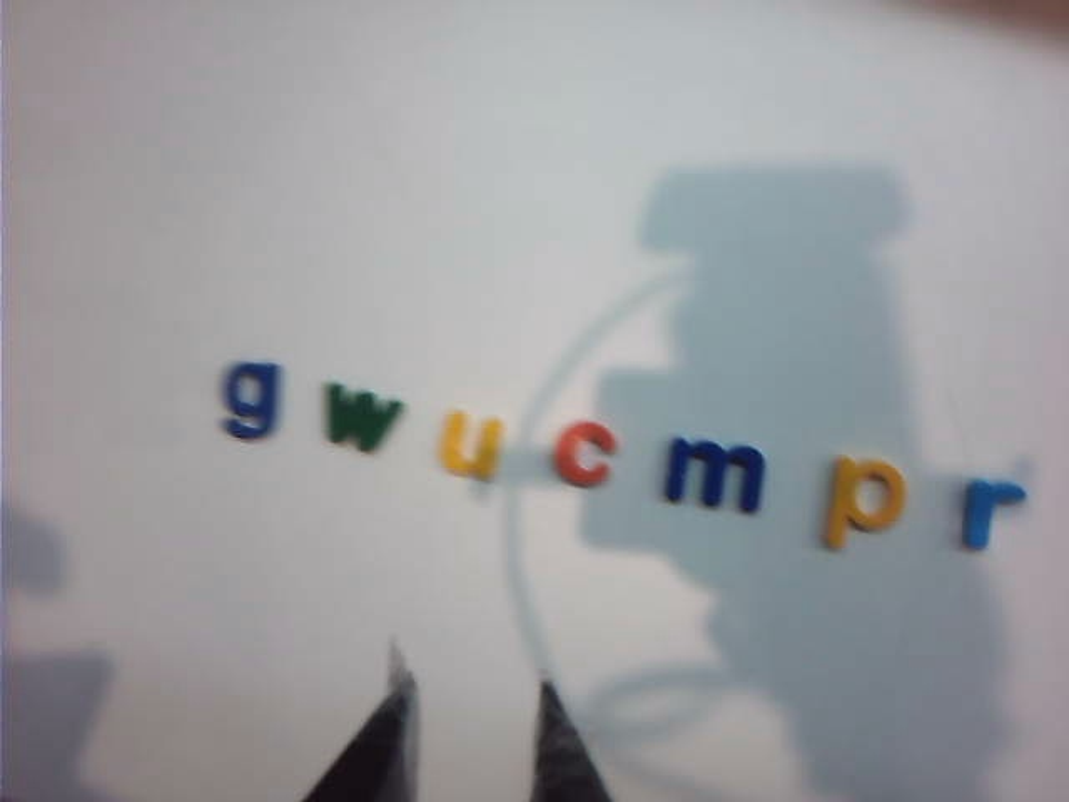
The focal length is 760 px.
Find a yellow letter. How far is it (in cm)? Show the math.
Location: (852, 472)
Edges: (832, 501), (901, 511)
Apparent span = sqrt((901 - 832)**2 + (511 - 501)**2) = 70 px
True span ~ 2.3 cm
Distance = focal length * true span / apparent span = 760 * 2.3 / 70 = 25.0 cm
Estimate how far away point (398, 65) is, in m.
0.31
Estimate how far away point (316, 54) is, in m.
0.31
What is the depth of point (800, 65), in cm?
27.1
